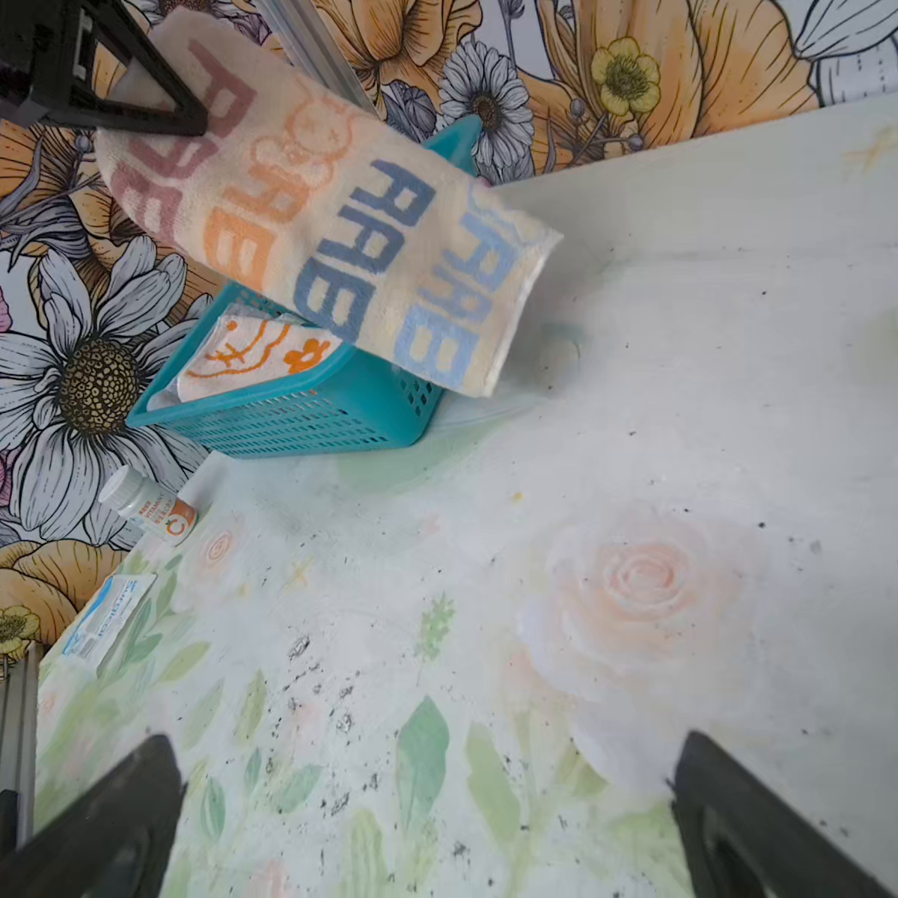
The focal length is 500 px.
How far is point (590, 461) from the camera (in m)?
0.27
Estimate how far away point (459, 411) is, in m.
0.37
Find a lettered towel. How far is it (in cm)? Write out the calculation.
Location: (316, 207)
Opposite edges: (272, 298), (375, 117)
Size in pixels = sqrt((375 - 272)^2 + (298 - 117)^2) = 208 px
True size ≈ 12.4 cm
Depth = focal length * true size / size in pixels = 500 * 12.4 / 208 = 29.8 cm
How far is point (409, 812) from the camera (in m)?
0.23
